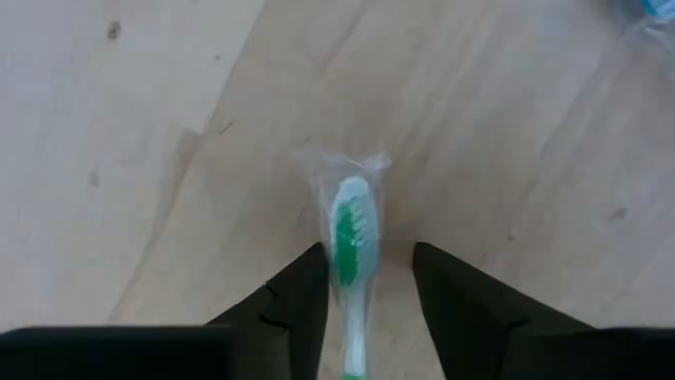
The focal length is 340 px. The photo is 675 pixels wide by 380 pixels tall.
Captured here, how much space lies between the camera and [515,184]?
3.88 inches

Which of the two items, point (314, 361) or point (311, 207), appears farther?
point (311, 207)

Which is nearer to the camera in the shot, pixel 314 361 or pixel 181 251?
pixel 314 361

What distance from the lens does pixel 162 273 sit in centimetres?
10.9

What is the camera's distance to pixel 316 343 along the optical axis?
0.08 metres

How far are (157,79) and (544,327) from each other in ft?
0.36

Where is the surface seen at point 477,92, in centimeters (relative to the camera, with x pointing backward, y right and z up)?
(-9.5, 3.8, 2.8)

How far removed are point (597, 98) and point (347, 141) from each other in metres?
0.07

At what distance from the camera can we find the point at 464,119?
0.315 feet

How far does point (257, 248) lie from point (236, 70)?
0.174 feet

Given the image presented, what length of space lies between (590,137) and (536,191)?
0.067 feet

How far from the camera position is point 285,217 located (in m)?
0.10

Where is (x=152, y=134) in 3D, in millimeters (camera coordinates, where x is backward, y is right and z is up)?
(-101, -56, 17)

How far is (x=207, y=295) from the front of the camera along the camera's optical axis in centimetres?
11.0

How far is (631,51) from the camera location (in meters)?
0.09

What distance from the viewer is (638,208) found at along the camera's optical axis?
0.10 meters

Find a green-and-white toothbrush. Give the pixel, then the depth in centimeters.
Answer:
(348, 238), 9.7 centimeters
